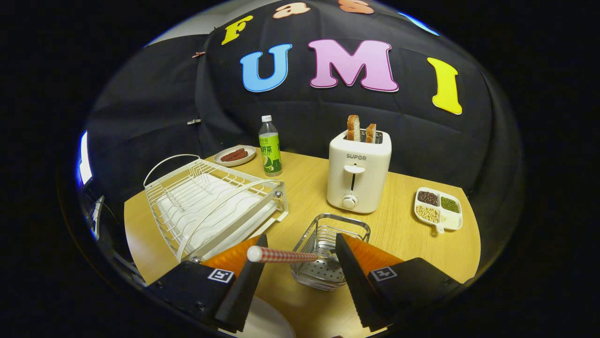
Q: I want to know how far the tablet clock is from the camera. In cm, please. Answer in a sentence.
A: I can't see the tablet clock here.
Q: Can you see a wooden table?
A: yes
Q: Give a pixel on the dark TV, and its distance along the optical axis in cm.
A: I don't see a dark TV.
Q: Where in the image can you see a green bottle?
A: (270, 150)
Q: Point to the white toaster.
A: (357, 176)
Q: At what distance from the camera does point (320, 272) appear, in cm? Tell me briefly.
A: Roughly 19.0 centimeters.
